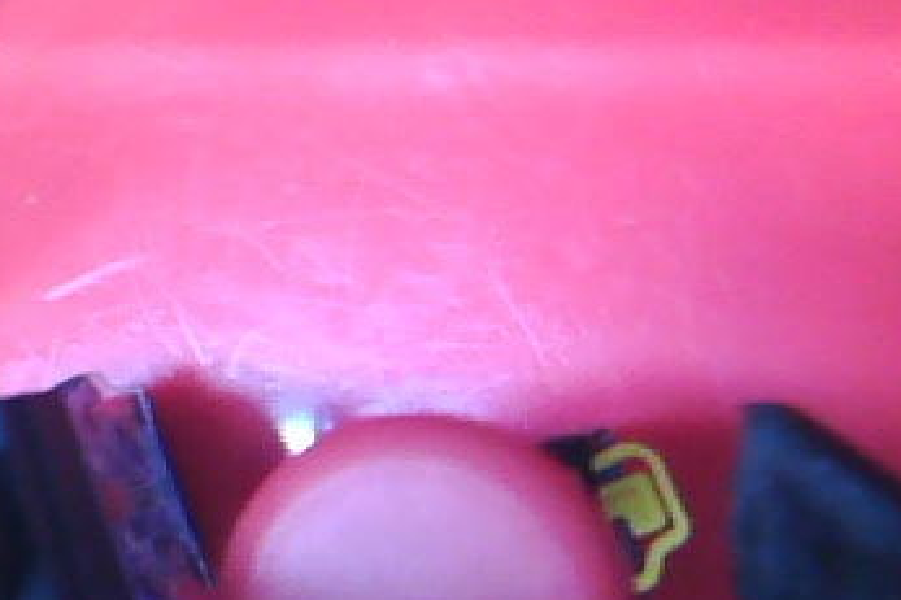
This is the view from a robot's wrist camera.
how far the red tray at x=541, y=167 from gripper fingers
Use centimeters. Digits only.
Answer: 8.8
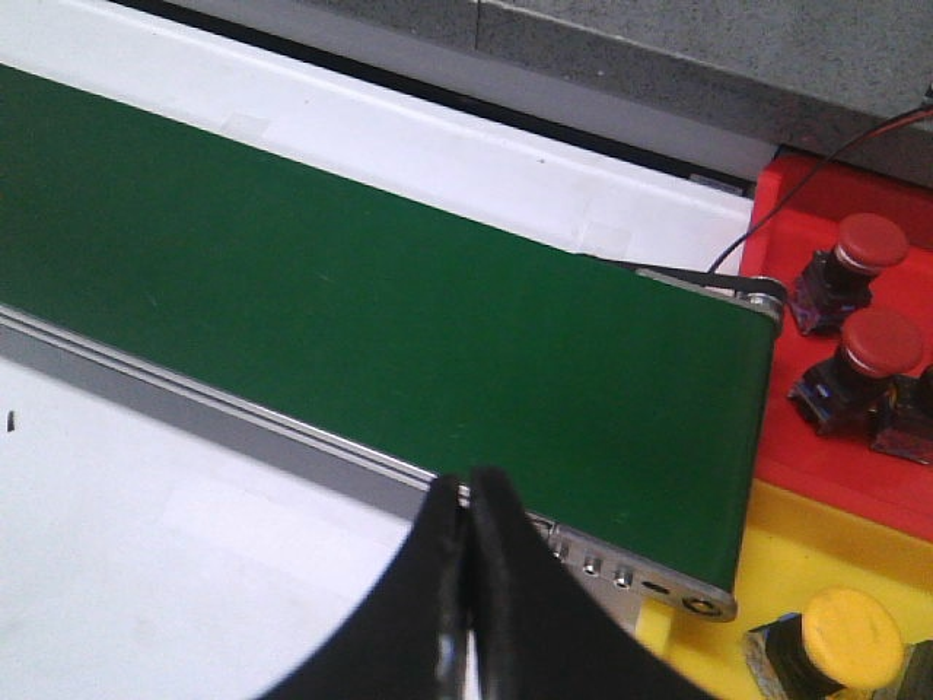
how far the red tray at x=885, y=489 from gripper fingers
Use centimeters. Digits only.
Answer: 36.3
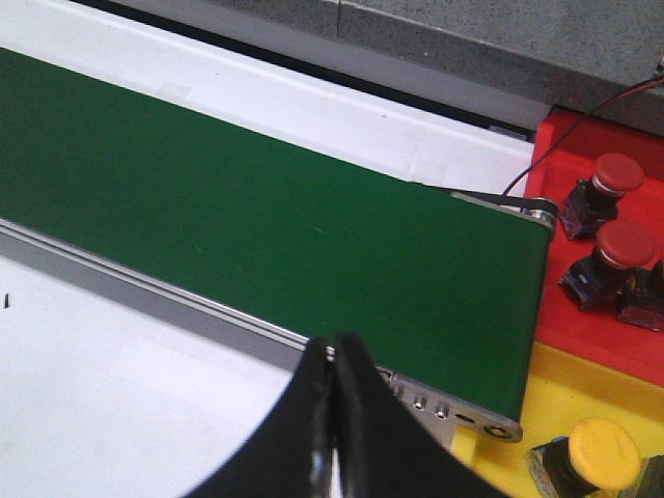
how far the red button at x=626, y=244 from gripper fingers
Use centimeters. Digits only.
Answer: 31.7
